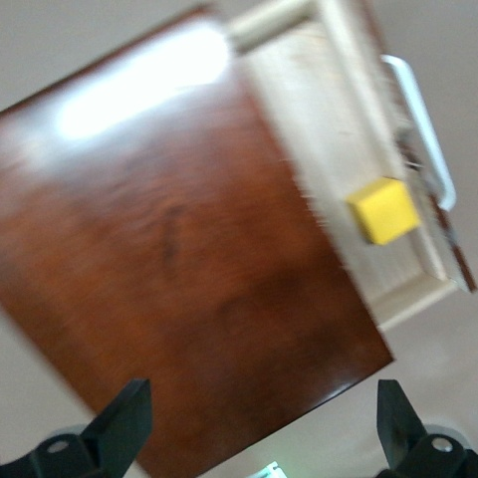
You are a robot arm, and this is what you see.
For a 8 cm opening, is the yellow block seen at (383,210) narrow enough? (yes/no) yes
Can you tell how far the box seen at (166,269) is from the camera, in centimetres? 31.0 cm
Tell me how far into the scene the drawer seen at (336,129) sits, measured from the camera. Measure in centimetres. 39.0 cm
